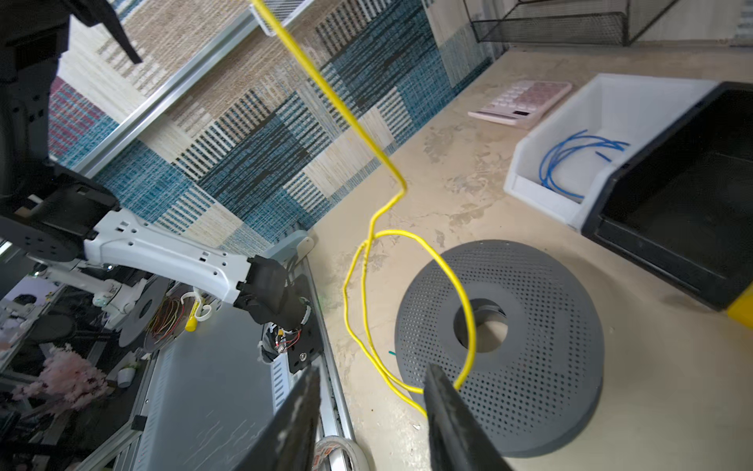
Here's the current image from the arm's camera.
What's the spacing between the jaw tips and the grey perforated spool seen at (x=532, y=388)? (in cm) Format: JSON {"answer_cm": 20.2}
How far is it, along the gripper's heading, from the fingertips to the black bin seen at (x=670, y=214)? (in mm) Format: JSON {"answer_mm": 206}
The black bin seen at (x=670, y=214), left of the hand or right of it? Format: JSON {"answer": "right"}
